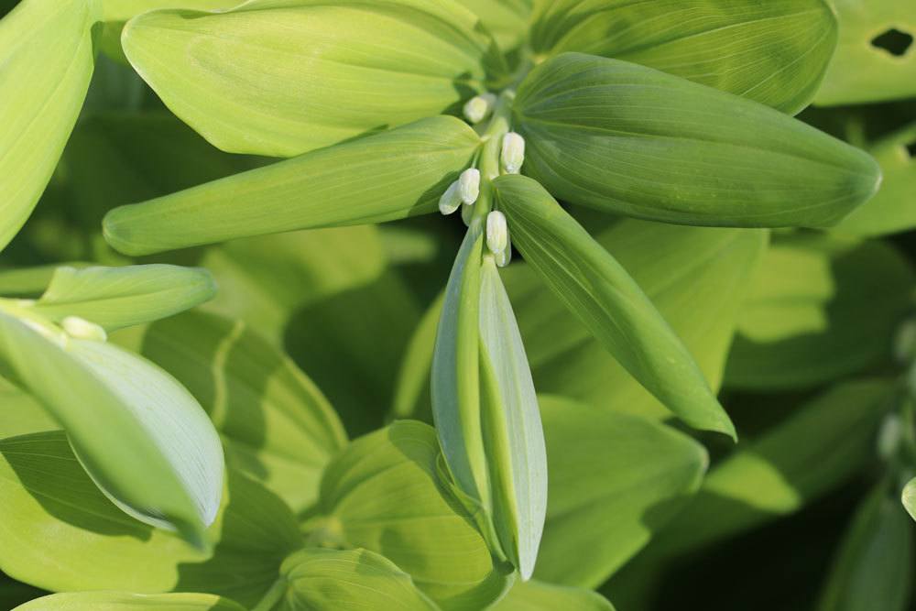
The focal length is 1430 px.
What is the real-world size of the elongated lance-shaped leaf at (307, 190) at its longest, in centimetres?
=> Roughly 9.4 cm.
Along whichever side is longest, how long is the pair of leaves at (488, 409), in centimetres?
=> It's 8.4 cm long.
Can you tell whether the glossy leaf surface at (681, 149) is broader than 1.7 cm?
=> yes
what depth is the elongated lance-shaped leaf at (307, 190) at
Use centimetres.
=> 35.0 cm.
